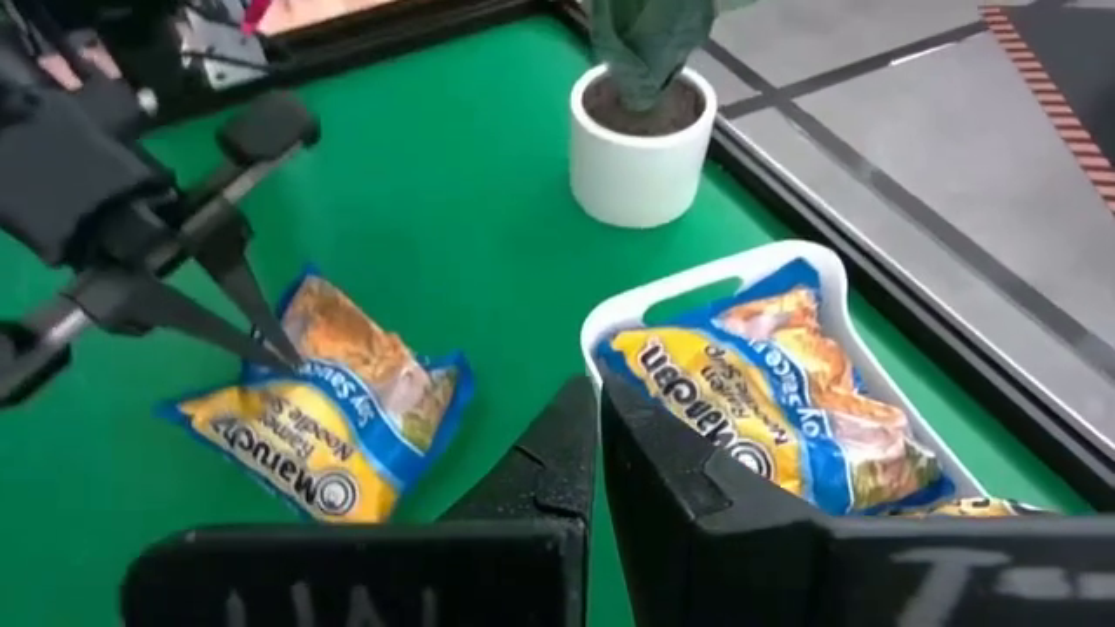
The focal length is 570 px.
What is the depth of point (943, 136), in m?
1.825
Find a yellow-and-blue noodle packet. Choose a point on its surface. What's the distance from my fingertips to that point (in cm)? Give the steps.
Where the fingertips would meet: pixel (607, 405), depth ≈ 10.9 cm
Yellow-and-blue noodle packet: pixel (338, 429), depth ≈ 27.3 cm
Forward = object depth - fingertip depth = 27.3 - 10.9 = 16.4 cm
Right of the fingertips ≈ -11.5 cm
Down from the fingertips ≈ 4.0 cm
Total distance = √(forward² + right² + down²) = √(16.4² + (-11.5)² + 4.0²) = 20.4 cm
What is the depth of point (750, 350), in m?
0.247
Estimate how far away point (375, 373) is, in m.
0.292
